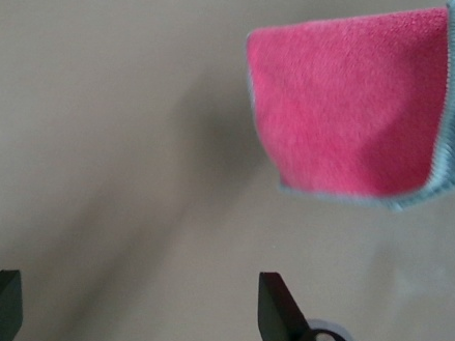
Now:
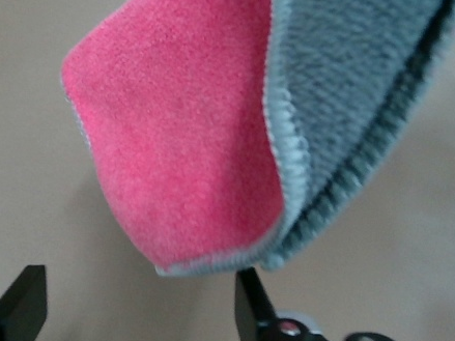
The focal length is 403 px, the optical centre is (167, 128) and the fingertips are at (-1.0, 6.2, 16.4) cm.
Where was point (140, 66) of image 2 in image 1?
[325, 73]
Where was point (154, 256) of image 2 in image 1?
[308, 185]
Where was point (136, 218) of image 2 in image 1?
[298, 160]
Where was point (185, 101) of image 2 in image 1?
[352, 106]
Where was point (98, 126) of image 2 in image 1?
[267, 92]
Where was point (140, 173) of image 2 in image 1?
[303, 135]
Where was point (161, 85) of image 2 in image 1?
[336, 90]
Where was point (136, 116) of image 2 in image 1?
[306, 99]
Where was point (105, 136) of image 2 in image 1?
[272, 100]
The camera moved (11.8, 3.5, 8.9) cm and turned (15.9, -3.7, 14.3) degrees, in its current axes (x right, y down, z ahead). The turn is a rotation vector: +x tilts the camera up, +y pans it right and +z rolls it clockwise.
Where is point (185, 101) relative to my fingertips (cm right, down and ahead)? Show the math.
Match in image 1: (352, 106)
Lens distortion: small
With the camera's turn undone = (352, 106) rotated by (-15.9, 3.7, -14.3) degrees = (388, 168)
Disparity in x = 388 - 185 = 203 px
Pixels from centre = 388 - 167 = 221 px
Depth = (focal length * move right - pixels from centre * move ahead) / disparity = (403 * 11.8 - 221 * 8.9) / 203 = (4755.4 - 1966.9) / 203 = 2788.5 / 203 = 13.7 cm
Right of the camera = (x - centre x) * depth / focal length = (185 - 167) * 13.7 / 403 = 0.6 cm
Down from the camera = (y - centre y) * depth / focal length = (101 - 128) * 13.7 / 403 = -0.9 cm
Offset = (right, down, depth) - fingertips = (0.6, -0.9, 13.7) - (-1.0, 6.2, 16.4) = (1.6, -7.1, -2.7) cm
Is that point where the fingertips would close? no
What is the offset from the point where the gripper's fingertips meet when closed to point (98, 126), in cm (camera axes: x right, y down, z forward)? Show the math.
Match in image 1: (267, 92)
Lens distortion: small
With the camera's turn undone = (267, 92) rotated by (-15.9, 3.7, -14.3) degrees = (297, 176)
Disparity in x = 297 - 98 = 199 px
Pixels from centre = 297 - 167 = 130 px
Depth = (focal length * move right - pixels from centre * move ahead) / disparity = (403 * 11.8 - 130 * 8.9) / 199 = (4755.4 - 1157) / 199 = 3598.4 / 199 = 18.1 cm
Right of the camera = (x - centre x) * depth / focal length = (98 - 167) * 18.1 / 403 = -3.1 cm
Down from the camera = (y - centre y) * depth / focal length = (126 - 128) * 18.1 / 403 = -0.1 cm
Offset = (right, down, depth) - fingertips = (-3.1, -0.1, 18.1) - (-1.0, 6.2, 16.4) = (-2.1, -6.3, 1.7) cm
Is that point where the fingertips would close? no
